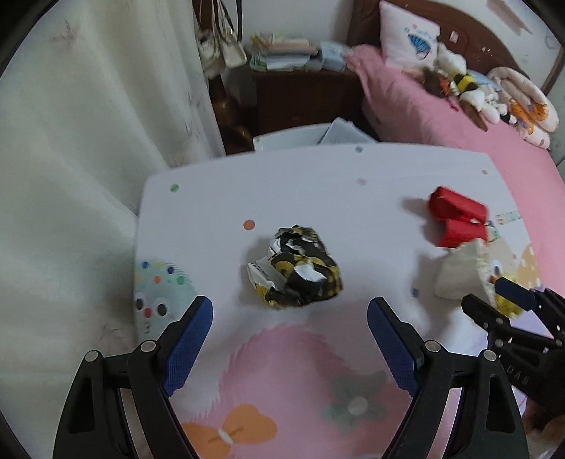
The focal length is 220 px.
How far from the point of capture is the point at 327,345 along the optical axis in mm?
196

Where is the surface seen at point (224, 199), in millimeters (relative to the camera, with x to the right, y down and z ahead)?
(-70, -36, 265)

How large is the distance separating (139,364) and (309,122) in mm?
1061

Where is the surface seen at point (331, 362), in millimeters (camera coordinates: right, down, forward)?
(47, 128, 189)

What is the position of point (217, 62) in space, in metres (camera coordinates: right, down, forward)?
(-0.233, -0.590, 0.613)

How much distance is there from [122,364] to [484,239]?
0.354 metres

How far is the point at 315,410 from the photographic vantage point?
167 millimetres

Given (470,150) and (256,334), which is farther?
(470,150)

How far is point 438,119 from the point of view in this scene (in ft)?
1.870

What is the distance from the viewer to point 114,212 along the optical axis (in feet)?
0.675

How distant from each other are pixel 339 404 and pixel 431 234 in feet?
0.747

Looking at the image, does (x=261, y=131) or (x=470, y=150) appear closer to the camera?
(x=470, y=150)

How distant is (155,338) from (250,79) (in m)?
1.051

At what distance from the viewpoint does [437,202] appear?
0.759ft

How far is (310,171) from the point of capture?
0.926 feet

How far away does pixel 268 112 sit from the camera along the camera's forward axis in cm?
88.5

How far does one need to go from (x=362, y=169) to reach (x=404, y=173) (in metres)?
0.068

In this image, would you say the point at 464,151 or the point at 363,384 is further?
the point at 464,151

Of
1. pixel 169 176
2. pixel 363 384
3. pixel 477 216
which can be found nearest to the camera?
pixel 363 384

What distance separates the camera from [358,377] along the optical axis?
18.0 centimetres

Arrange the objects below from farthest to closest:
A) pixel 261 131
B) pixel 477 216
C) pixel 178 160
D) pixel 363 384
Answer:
pixel 261 131 → pixel 178 160 → pixel 477 216 → pixel 363 384

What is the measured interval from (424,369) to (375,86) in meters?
0.945

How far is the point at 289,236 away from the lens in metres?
0.214
